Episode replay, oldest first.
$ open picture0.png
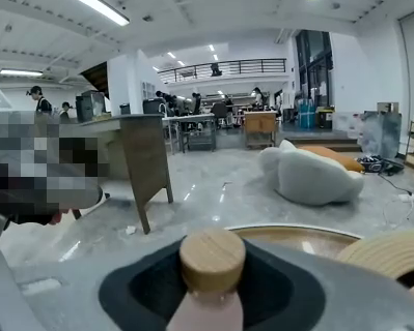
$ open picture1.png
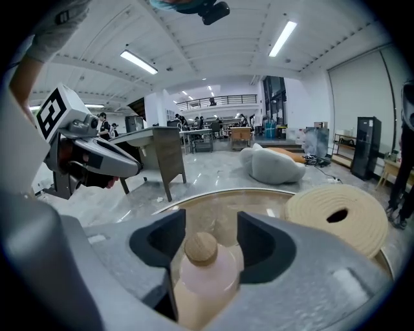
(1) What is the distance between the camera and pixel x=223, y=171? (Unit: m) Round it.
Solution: 1.7
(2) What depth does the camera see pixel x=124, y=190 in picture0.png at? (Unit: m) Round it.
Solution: 1.2
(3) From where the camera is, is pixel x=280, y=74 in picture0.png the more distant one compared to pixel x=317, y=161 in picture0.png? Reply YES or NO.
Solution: YES.
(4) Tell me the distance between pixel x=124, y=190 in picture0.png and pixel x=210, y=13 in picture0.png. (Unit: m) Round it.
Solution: 3.8
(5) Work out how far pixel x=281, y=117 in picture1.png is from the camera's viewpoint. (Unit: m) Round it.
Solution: 5.0
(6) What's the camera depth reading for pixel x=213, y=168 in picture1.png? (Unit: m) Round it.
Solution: 1.8
